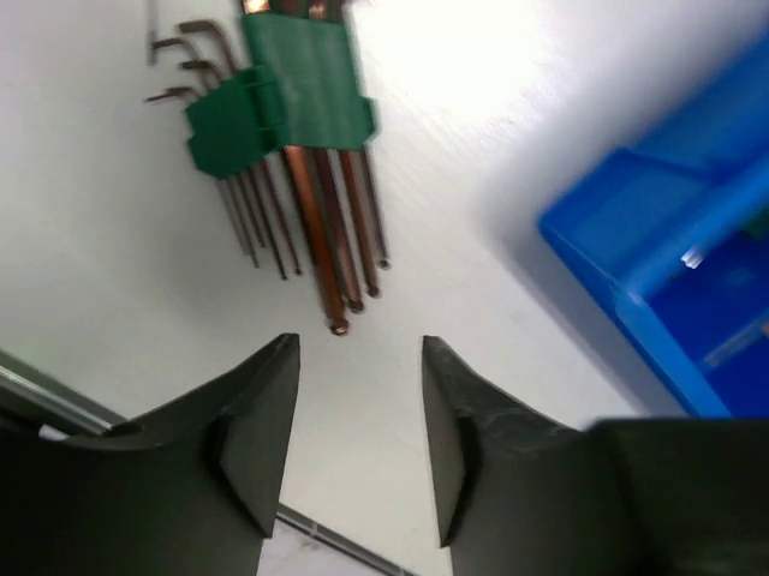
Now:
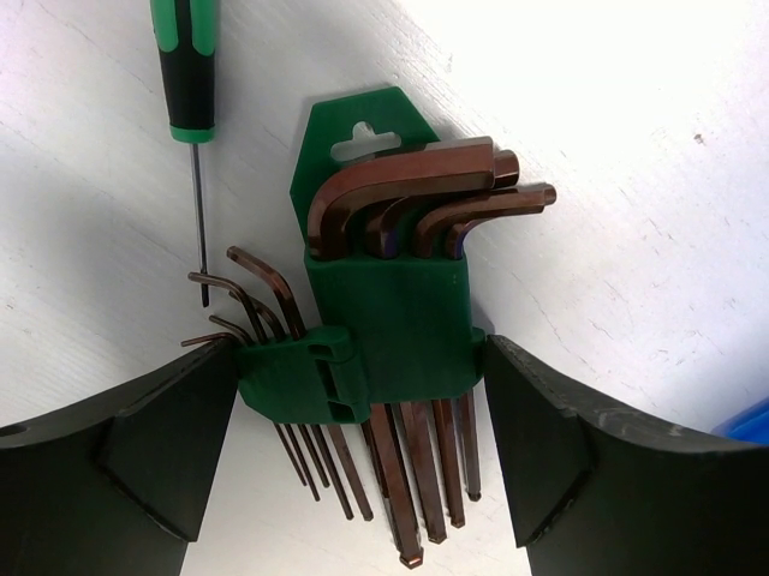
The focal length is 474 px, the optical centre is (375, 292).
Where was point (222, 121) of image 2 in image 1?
out of view
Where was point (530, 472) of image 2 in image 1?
on the gripper
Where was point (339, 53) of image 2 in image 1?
out of view
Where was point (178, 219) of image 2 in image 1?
out of view
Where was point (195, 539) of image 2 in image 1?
on the gripper
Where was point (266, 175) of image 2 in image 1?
out of view
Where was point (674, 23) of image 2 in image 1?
out of view
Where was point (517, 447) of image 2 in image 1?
on the gripper
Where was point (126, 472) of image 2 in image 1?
on the gripper
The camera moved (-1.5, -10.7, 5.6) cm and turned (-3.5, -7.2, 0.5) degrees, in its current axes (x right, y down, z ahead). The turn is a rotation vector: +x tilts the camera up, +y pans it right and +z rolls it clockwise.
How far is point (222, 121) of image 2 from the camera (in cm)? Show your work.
Same point in image 1: out of view, so can't triangulate
Estimated depth ~ 11.3 cm
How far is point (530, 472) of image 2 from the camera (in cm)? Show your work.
Same point in image 1: it moves with the camera, so can't triangulate
Estimated depth ~ 10.4 cm
